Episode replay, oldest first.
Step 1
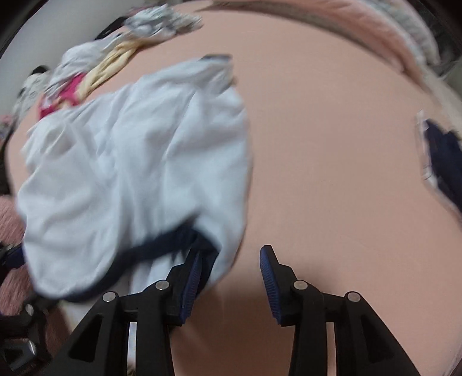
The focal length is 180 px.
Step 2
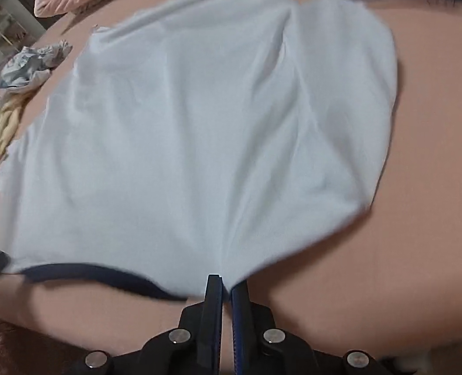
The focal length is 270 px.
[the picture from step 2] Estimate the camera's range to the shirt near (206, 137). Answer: Around 0.188 meters
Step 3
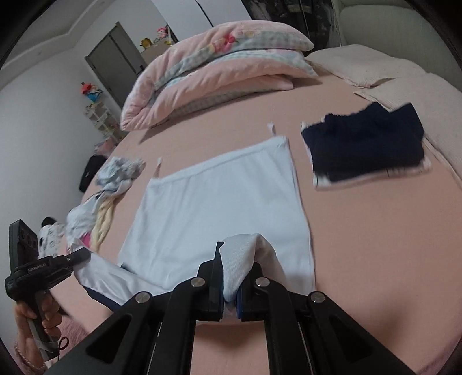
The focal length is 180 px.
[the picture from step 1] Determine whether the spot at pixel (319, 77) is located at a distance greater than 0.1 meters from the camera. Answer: Yes
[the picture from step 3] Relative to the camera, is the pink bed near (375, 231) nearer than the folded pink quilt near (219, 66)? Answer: Yes
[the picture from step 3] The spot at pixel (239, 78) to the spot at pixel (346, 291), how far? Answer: Around 0.660 meters
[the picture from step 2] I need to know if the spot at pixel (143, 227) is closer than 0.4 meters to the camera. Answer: Yes
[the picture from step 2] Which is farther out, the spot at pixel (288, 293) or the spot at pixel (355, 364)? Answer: The spot at pixel (288, 293)
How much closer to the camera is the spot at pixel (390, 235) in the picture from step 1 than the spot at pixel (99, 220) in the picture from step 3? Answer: 0.326 meters
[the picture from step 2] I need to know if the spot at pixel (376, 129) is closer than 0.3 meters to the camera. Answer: Yes
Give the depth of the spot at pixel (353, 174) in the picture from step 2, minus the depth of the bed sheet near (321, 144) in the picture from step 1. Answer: -0.021 meters
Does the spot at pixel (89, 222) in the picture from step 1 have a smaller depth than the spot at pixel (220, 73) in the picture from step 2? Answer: Yes
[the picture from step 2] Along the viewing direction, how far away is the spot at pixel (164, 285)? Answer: Around 0.147 meters
